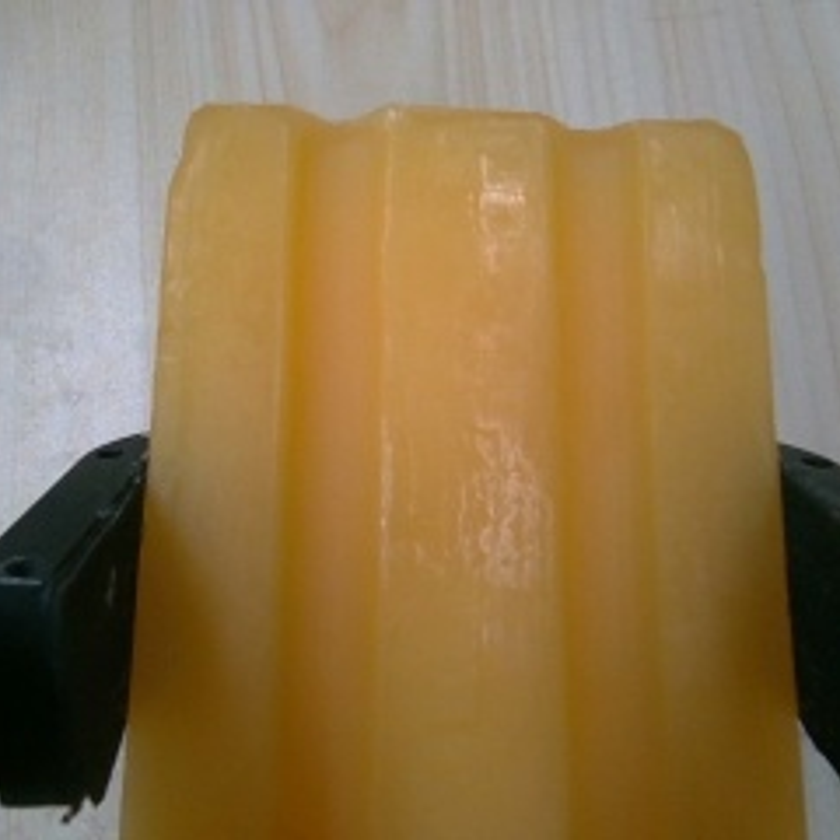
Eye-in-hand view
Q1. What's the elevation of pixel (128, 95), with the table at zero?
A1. 0.000 m.

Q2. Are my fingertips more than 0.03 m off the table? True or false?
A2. True.

